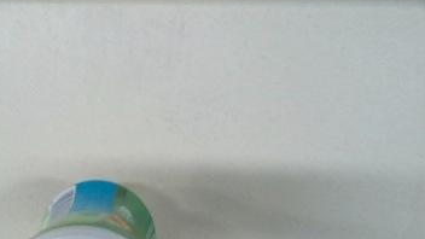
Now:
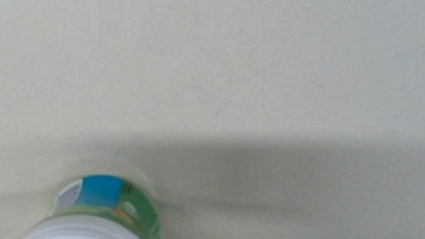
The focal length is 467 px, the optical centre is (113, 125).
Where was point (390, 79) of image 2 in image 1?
[331, 117]
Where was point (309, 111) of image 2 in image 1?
[263, 143]
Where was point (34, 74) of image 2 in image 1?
[28, 104]
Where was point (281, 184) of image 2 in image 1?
[239, 205]
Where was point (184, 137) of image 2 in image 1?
[156, 162]
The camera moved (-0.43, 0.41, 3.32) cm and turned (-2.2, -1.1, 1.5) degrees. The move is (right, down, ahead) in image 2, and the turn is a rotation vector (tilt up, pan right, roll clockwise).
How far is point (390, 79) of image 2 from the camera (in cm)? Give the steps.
Same point in image 1: (331, 117)
Lens distortion: small
With the camera's turn undone = (331, 117) rotated by (2.2, 1.1, -1.5) degrees = (342, 93)
Disparity in x = 342 - 390 = -48 px
Pixels from centre = 342 - 113 = 229 px
Depth = (focal length * move right - pixels from centre * move ahead) / disparity = (467 * (-0.43) - 229 * 3.32) / (-48) = (-200.81 - 760.28) / (-48) = -961.09 / (-48) = 20.0 cm
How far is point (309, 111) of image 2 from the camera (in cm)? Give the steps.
Same point in image 1: (263, 143)
Lens distortion: small
With the camera's turn undone = (263, 143) rotated by (2.2, 1.1, -1.5) degrees = (273, 121)
Disparity in x = 273 - 309 = -36 px
Pixels from centre = 273 - 113 = 160 px
Depth = (focal length * move right - pixels from centre * move ahead) / disparity = (467 * (-0.43) - 160 * 3.32) / (-36) = (-200.81 - 531.2) / (-36) = -732.01 / (-36) = 20.3 cm
